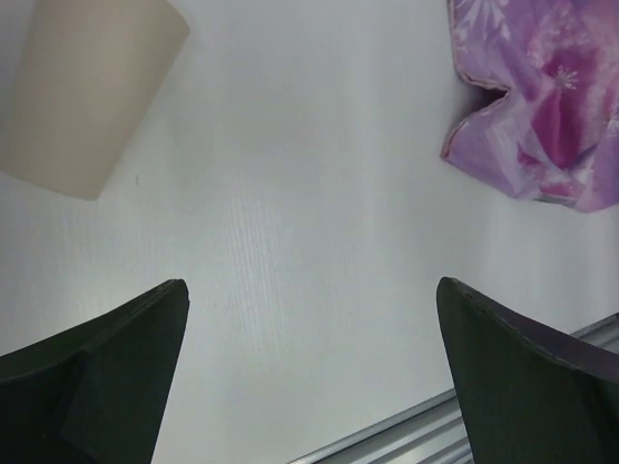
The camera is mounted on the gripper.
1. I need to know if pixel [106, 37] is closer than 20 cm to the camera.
no
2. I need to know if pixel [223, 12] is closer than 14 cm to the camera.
no
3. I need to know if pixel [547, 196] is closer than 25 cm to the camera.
no
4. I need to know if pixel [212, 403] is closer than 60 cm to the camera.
yes
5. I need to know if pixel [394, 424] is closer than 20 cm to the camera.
no
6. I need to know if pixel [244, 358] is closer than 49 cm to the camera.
yes
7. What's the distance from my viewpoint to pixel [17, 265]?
28.8 cm
